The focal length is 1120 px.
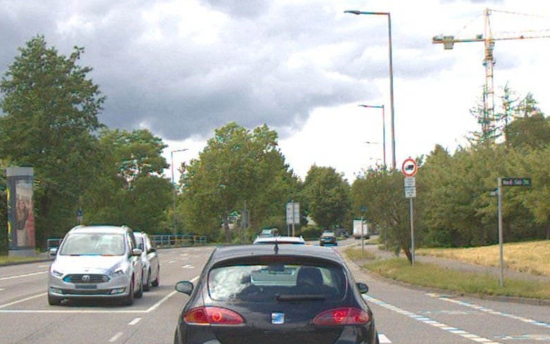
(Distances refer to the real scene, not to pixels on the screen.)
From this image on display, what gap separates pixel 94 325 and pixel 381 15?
30140 mm

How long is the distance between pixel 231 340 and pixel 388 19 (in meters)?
40.0

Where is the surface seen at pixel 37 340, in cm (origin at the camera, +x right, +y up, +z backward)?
(-363, -245, -1695)

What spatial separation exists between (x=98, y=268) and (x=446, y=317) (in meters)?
7.56

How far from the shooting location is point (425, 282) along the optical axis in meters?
31.8

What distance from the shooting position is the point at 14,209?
60776 millimetres

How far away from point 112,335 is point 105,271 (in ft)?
21.5

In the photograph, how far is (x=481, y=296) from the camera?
28.1 m

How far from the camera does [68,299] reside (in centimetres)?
2393

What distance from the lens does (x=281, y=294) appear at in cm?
919

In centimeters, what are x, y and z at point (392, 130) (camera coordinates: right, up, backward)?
(492, 165, -4730)

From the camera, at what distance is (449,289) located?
98.1 ft

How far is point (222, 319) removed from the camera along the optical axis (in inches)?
339

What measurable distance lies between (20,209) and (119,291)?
38.1 metres

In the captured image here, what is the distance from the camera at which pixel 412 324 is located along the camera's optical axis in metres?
20.2

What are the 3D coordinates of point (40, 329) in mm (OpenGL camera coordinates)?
(-3998, -2550, -18988)

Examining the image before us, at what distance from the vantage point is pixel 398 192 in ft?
129

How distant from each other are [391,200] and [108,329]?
72.1 feet
